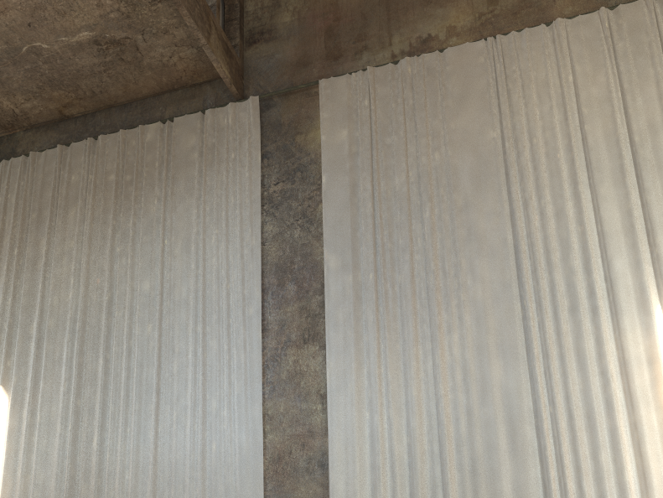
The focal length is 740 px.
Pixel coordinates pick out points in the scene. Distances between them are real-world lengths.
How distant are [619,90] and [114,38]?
7298mm

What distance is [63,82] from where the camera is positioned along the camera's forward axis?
12.5m

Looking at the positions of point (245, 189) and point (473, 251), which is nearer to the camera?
point (473, 251)

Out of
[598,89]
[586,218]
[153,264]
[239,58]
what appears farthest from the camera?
[239,58]

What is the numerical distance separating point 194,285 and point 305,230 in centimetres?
180

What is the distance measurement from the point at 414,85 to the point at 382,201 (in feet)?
6.10

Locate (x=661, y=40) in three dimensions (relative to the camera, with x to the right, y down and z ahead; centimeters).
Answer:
(429, -266, 1038)

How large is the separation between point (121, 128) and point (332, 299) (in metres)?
5.26

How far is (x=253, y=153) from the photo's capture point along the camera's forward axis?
11561mm

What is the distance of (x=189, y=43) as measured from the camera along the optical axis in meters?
11.9

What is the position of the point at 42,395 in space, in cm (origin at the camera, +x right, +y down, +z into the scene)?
(-434, 216, 1068)

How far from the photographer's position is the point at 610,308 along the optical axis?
900cm

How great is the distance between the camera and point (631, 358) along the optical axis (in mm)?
8563

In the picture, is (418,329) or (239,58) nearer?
(418,329)

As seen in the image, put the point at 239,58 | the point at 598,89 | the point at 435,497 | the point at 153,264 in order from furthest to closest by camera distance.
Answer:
the point at 239,58
the point at 153,264
the point at 598,89
the point at 435,497

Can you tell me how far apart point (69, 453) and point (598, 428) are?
23.2 feet

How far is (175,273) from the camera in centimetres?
1101

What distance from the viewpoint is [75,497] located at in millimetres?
9876

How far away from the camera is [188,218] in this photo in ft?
37.3

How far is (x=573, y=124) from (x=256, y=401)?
5.56m

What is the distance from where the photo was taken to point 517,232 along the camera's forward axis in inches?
380

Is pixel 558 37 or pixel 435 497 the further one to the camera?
pixel 558 37

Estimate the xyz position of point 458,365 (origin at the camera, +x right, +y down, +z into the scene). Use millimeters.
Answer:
(1579, 1442, 9152)
